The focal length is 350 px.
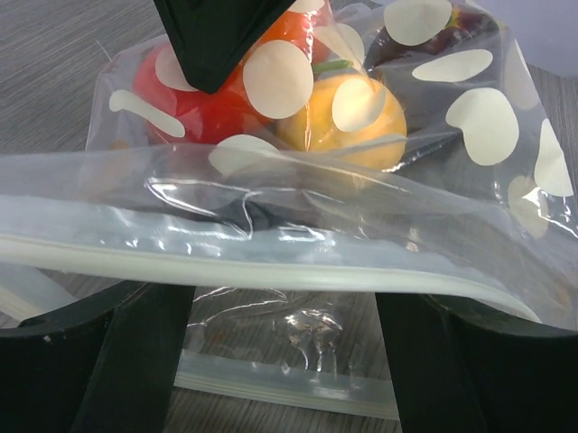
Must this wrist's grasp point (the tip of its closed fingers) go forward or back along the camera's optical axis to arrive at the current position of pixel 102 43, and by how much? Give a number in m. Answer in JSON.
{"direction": "forward", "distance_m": 0.096}

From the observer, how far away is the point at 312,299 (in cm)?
16.4

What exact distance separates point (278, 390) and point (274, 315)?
0.100 feet

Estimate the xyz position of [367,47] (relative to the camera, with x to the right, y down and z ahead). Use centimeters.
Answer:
(3.6, -7.9, 16.4)

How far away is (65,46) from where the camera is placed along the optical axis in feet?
0.778

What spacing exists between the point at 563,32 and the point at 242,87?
417 mm

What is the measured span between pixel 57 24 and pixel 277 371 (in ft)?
0.907

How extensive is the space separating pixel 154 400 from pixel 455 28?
0.186m

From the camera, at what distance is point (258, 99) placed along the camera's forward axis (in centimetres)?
14.1

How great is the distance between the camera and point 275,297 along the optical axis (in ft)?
0.528

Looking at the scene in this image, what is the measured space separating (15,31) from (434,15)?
0.265 metres

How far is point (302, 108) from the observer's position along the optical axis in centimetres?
14.1

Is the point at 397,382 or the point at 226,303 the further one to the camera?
the point at 226,303

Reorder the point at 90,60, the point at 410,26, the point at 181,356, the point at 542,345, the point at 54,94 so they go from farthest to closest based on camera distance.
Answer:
the point at 90,60, the point at 54,94, the point at 410,26, the point at 181,356, the point at 542,345

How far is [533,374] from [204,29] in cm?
12.9

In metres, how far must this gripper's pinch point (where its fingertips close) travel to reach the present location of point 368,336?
0.053

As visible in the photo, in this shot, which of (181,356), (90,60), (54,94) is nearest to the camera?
(181,356)

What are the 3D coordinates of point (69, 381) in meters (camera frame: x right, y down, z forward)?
(-0.040, 0.030, 0.064)

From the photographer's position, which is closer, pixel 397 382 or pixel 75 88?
pixel 397 382

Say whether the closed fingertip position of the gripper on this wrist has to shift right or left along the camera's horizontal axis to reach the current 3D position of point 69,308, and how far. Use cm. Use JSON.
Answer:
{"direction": "left", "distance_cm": 5.2}

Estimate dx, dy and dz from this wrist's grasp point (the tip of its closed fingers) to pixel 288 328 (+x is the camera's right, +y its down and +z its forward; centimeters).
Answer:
(0.2, 3.1, 0.5)

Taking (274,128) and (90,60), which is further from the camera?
(90,60)

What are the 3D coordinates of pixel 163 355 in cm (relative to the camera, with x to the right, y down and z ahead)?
(-3.9, 4.3, 11.0)

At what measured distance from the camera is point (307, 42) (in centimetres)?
14.2

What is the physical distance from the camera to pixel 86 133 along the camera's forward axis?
196 millimetres

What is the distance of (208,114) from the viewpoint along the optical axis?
14.3 centimetres

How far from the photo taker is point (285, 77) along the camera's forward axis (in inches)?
5.52
